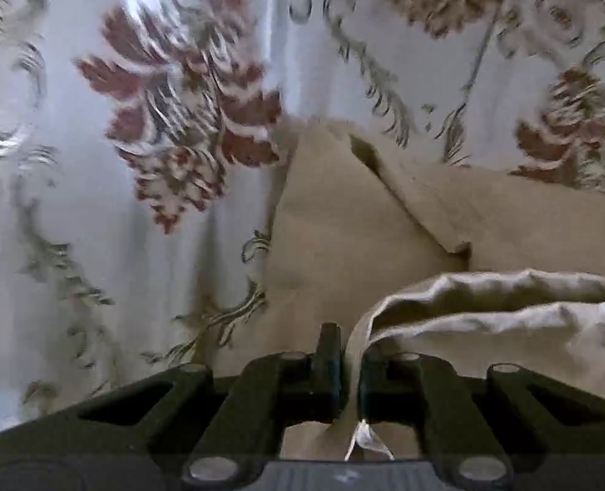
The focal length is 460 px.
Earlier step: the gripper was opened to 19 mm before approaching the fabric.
Prompt: Pixel (x=570, y=124) is how far from the camera in cm?
Response: About 34.1 cm

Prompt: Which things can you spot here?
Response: I can see a black gripper, a piece of tan fabric and a shiny patterned cloth underneath.

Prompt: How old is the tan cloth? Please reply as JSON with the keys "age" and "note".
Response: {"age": null, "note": "The photo can't show how old the cloth is."}

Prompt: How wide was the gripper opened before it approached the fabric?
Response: It was opened to 19 mm.

Prompt: which of pixel (x=116, y=295) and pixel (x=450, y=113) does the camera see from farther away
Response: Pixel (x=450, y=113)

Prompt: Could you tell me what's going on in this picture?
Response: A black gripper is holding up a fold of tan fabric that lies on a silvery cloth with a floral pattern.

Prompt: closest to cam between the floral bedspread @ (x=109, y=119) and pixel (x=315, y=82)?
Response: The floral bedspread @ (x=109, y=119)

